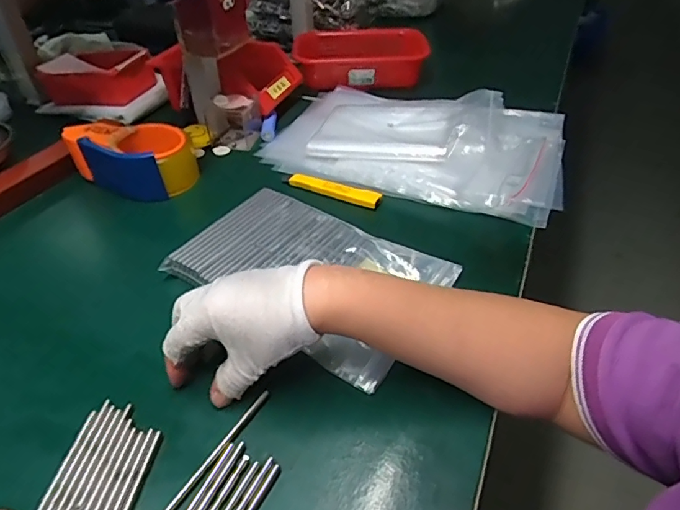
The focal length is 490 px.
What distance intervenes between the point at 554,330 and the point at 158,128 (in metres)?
0.498

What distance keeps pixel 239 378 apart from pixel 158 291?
0.162 metres

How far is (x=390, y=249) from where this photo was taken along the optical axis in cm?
48.2

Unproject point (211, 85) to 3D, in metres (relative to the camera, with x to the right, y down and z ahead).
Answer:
(-0.168, -0.222, 0.650)

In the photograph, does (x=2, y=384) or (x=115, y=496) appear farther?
(x=2, y=384)

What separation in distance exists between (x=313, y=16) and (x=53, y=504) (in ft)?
2.679

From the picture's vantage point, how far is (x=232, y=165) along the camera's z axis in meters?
0.637

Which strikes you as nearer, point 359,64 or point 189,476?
point 189,476

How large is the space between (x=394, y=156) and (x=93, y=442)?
419mm

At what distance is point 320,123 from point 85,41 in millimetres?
448

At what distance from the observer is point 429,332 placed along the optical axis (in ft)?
1.094

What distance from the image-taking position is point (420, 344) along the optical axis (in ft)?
1.100

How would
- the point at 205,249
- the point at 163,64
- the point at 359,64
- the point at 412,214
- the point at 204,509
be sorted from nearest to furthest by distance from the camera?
the point at 204,509
the point at 205,249
the point at 412,214
the point at 163,64
the point at 359,64

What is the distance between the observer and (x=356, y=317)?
33.0 cm

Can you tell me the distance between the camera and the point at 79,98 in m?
0.732

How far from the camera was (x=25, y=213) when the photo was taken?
1.881 feet

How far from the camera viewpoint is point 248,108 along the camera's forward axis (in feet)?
2.092

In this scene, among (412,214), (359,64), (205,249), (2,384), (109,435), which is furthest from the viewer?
(359,64)

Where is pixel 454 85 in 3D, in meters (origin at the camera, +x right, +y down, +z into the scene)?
(0.339, -0.501, 1.448)

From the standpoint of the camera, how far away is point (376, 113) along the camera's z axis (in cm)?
65.7

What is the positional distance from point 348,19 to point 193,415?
72.9 cm

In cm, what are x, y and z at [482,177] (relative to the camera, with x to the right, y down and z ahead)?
(16.3, -8.9, 55.9)

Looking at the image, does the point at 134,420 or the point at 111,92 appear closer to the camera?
the point at 134,420
